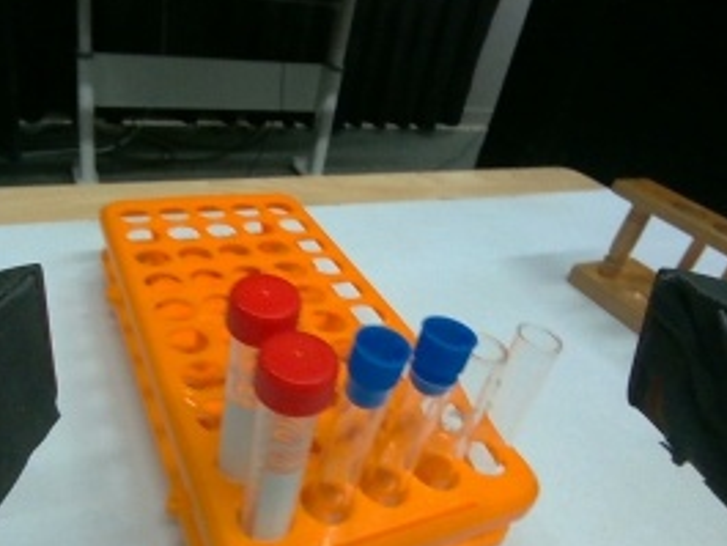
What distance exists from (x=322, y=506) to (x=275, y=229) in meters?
0.190

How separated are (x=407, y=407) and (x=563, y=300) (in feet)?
0.984

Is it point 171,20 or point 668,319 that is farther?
point 171,20

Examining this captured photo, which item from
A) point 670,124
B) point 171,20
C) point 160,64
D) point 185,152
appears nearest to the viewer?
point 670,124

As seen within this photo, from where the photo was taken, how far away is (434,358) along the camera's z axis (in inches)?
6.76

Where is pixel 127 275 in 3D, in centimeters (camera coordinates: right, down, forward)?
(-11.4, 0.1, 27.7)

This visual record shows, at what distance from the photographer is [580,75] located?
1.396 meters

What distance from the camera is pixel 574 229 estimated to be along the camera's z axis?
1.876ft

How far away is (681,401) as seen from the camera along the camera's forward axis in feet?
0.263

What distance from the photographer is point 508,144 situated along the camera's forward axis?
1618 millimetres

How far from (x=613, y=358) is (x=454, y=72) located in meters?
2.428

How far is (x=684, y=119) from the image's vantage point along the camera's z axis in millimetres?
1187

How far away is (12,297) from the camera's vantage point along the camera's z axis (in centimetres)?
7.6

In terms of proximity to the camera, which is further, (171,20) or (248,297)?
(171,20)

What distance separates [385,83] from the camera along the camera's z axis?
248.6 cm

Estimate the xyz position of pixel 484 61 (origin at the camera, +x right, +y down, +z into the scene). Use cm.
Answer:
(53.0, -94.8, 274.9)

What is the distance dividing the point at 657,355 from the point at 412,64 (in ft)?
8.457

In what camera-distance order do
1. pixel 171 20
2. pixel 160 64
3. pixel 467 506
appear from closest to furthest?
pixel 467 506, pixel 160 64, pixel 171 20

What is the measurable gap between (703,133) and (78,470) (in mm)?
1222

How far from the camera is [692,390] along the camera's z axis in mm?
79

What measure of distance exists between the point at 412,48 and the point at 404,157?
463mm

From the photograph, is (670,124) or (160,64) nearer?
(670,124)

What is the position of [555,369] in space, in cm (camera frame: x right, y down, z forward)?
(11.5, 5.8, 38.0)
